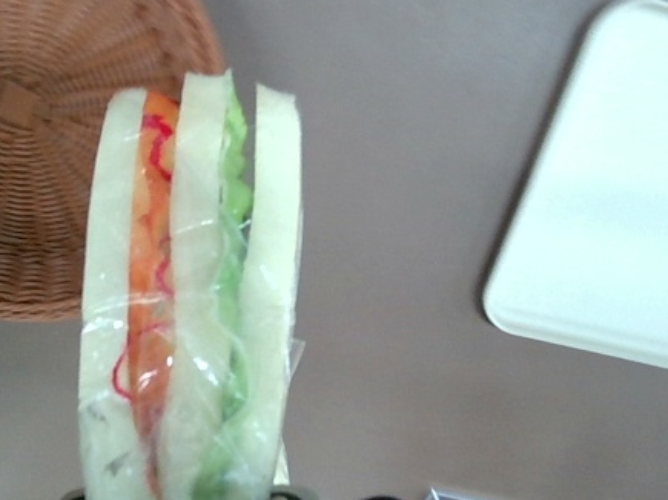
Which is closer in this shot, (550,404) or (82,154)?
(82,154)

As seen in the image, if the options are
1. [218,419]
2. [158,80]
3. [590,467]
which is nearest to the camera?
[218,419]

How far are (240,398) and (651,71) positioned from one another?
448 millimetres

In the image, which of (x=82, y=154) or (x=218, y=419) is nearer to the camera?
(x=218, y=419)

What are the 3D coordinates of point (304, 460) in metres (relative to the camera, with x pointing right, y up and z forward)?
(-0.028, -0.195, 0.549)

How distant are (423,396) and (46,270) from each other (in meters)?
0.333

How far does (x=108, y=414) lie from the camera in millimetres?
108

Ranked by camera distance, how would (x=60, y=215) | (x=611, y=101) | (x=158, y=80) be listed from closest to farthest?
(x=158, y=80), (x=60, y=215), (x=611, y=101)

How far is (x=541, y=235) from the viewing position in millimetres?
490

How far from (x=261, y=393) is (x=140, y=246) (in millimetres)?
38

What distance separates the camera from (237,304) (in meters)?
0.118

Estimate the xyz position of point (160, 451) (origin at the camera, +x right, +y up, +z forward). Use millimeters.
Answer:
(-32, -37, 108)

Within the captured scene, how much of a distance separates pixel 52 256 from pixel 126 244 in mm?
359

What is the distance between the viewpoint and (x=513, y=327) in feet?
1.690

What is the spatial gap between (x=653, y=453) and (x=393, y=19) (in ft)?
1.535

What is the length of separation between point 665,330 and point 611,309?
0.183 feet

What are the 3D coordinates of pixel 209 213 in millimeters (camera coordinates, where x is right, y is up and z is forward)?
(-25, 7, 120)

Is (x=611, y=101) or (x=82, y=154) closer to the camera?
(x=82, y=154)

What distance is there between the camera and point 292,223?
12.3 cm

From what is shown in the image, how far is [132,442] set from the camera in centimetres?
10.8

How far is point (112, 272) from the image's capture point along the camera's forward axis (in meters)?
0.114

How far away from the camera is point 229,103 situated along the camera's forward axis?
0.435 feet

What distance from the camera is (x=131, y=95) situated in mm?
130
